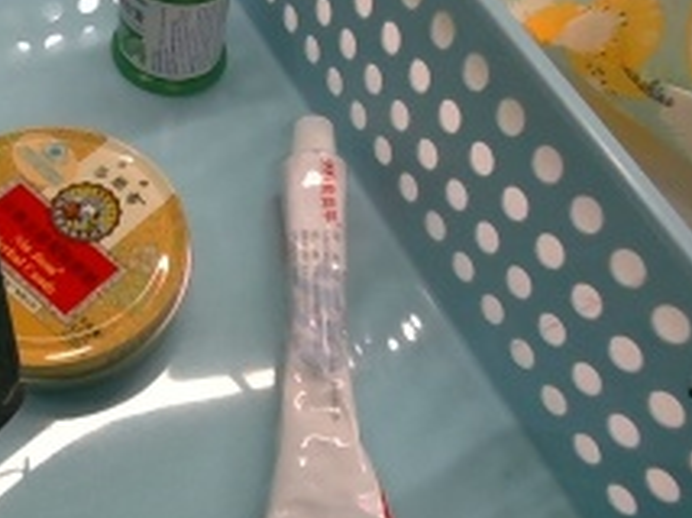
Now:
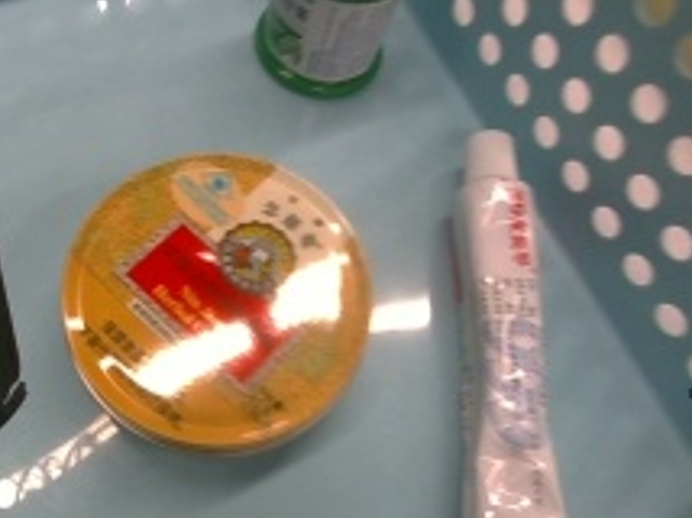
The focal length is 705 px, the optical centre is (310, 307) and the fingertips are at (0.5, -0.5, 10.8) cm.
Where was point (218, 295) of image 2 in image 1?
[48, 242]
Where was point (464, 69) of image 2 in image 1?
[296, 69]
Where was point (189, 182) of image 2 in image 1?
[28, 150]
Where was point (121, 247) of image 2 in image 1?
out of view
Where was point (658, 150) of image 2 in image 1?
[431, 116]
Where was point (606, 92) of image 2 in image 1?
[391, 72]
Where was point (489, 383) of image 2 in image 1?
[295, 318]
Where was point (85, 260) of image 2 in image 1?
out of view
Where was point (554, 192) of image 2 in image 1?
[370, 167]
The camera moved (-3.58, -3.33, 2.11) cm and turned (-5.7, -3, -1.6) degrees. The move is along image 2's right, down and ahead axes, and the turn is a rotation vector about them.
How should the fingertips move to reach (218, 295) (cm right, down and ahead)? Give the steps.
In image 1: (48, 242)
Lens distortion: small
Corrected for the turn = (48, 242) rotated by (5.7, 3, 1.6) degrees = (89, 165)
Parallax in y = 165 - 295 = -130 px
Pixels from centre = 165 - 307 = -142 px
Depth = (focal length × move down - pixels from centre × move ahead) / parallax = (705 × (-3.33) - (-142) × 2.11) / (-130) = (-2347.65 - (-299.62)) / (-130) = -2048.03 / (-130) = 15.8 cm
Right of the camera = (x - centre x) × depth / focal length = (218 - 310) × 15.8 / 705 = -2.1 cm
Down from the camera = (y - centre y) × depth / focal length = (295 - 307) × 15.8 / 705 = -0.3 cm
Offset = (right, down, depth) - fingertips = (-2.1, -0.3, 15.8) - (0.5, -0.5, 10.8) = (-2.6, 0.2, 5.0) cm
Between the fingers? no
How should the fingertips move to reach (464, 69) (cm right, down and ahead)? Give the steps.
In image 1: (296, 69)
Lens distortion: small
Corrected for the turn = (296, 69) rotated by (5.7, 3, 1.6) degrees = (341, -12)
Parallax in x = 341 - 464 = -123 px
Pixels from centre = 341 - 310 = 31 px
Depth = (focal length × move right - pixels from centre × move ahead) / parallax = (705 × (-3.58) - 31 × 2.11) / (-123) = (-2523.9 - 65.41) / (-123) = -2589.31 / (-123) = 21.1 cm
Right of the camera = (x - centre x) × depth / focal length = (464 - 310) × 21.1 / 705 = 4.6 cm
Down from the camera = (y - centre y) × depth / focal length = (69 - 307) × 21.1 / 705 = -7.1 cm
Offset = (right, down, depth) - fingertips = (4.6, -7.1, 21.1) - (0.5, -0.5, 10.8) = (4.1, -6.6, 10.3) cm
Between the fingers? no
